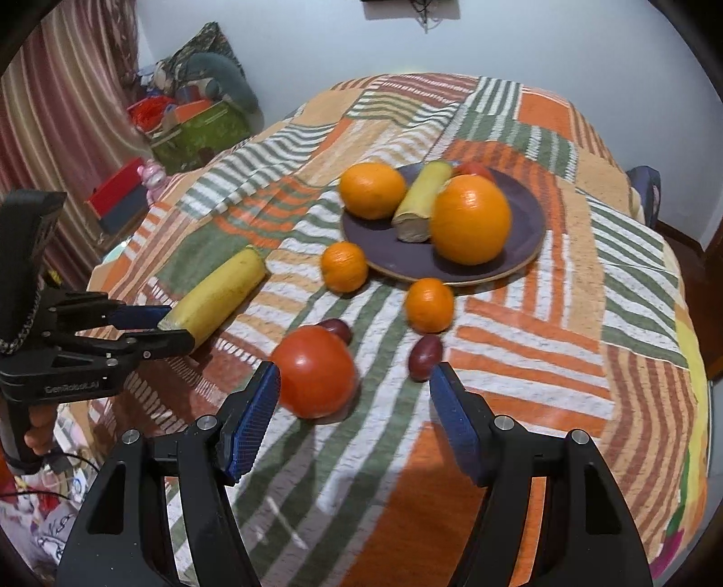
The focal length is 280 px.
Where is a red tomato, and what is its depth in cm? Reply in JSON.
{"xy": [316, 370], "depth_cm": 13.0}
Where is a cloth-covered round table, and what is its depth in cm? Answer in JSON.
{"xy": [588, 343], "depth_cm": 14.6}
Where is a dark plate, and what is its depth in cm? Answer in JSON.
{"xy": [524, 239], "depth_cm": 19.4}
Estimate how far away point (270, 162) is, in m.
0.40
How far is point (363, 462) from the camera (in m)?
0.12
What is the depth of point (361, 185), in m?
0.23
